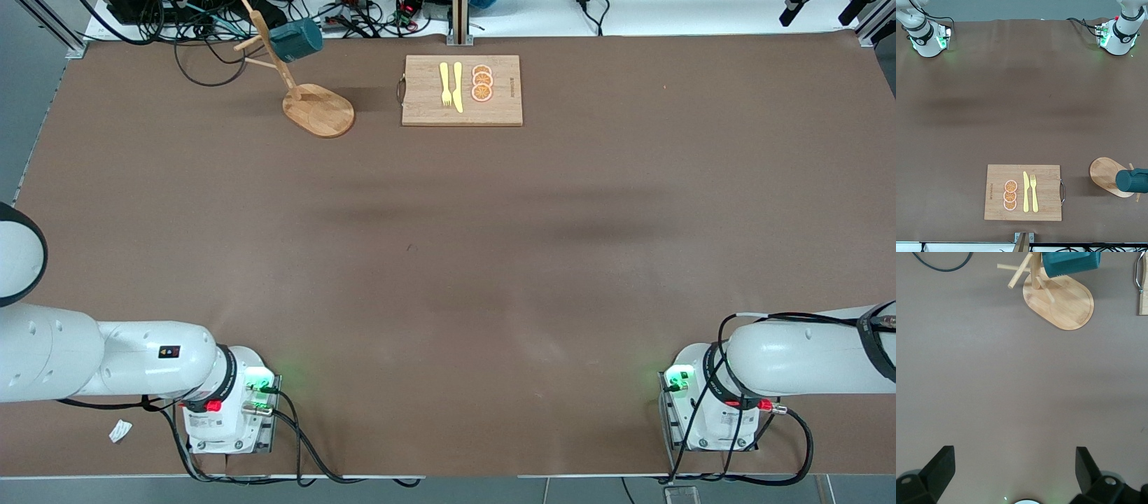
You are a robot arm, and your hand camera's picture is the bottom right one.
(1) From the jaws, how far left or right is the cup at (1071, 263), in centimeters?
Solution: 8.7 right
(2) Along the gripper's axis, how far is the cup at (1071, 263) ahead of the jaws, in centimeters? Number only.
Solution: 22.0
